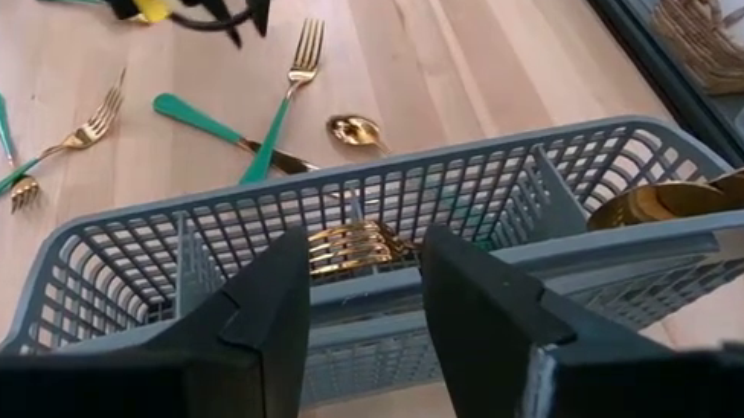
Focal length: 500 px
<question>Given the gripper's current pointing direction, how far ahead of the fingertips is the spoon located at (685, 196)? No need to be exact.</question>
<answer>7 centimeters</answer>
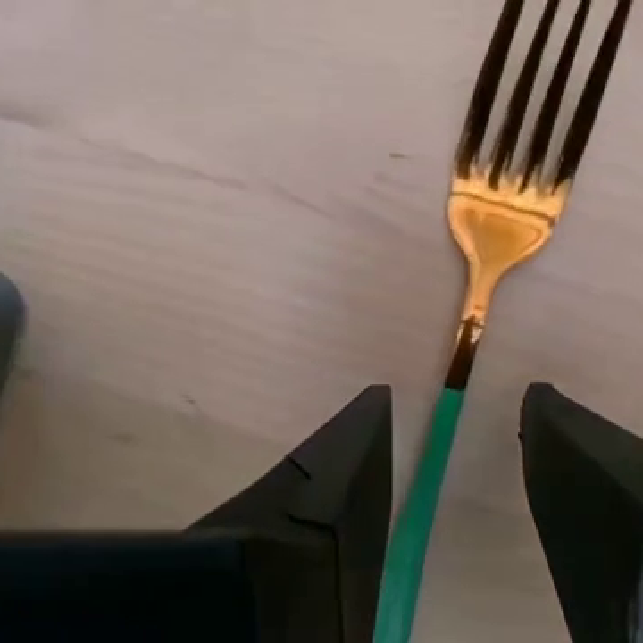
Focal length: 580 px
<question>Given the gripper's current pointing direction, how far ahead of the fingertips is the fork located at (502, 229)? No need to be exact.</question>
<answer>2 centimeters</answer>
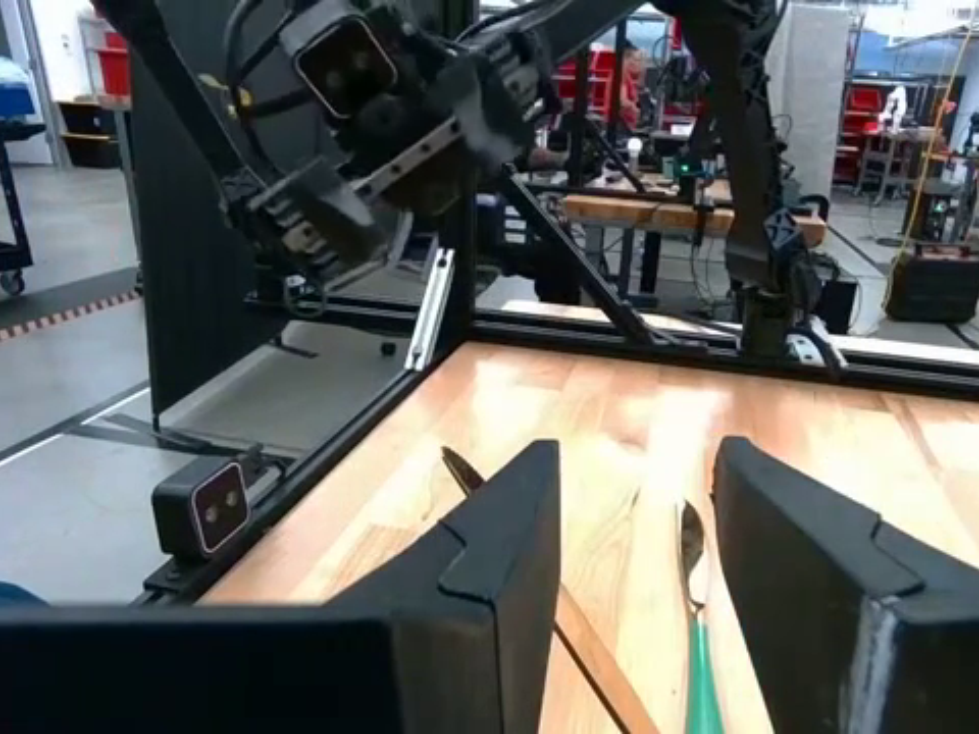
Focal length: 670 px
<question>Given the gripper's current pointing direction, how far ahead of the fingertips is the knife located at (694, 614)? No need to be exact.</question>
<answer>21 centimeters</answer>
